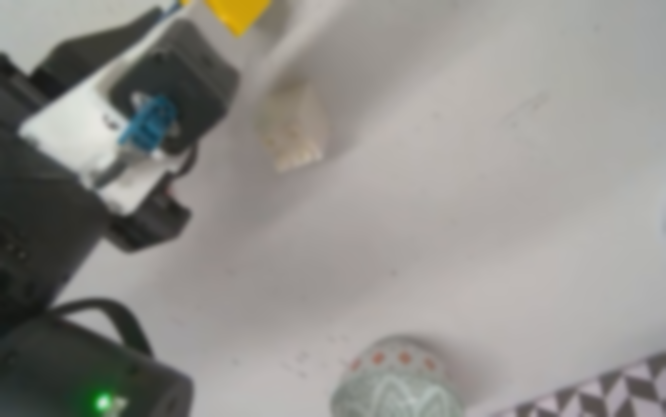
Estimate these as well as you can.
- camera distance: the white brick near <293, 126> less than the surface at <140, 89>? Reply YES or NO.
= NO
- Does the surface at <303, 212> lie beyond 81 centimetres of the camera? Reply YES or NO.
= NO
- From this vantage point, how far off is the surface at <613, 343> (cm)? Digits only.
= 42.4
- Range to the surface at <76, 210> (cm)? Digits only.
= 24.3
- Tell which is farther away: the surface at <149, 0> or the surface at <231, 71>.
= surface at <149, 0>
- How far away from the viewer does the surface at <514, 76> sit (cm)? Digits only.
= 29.6
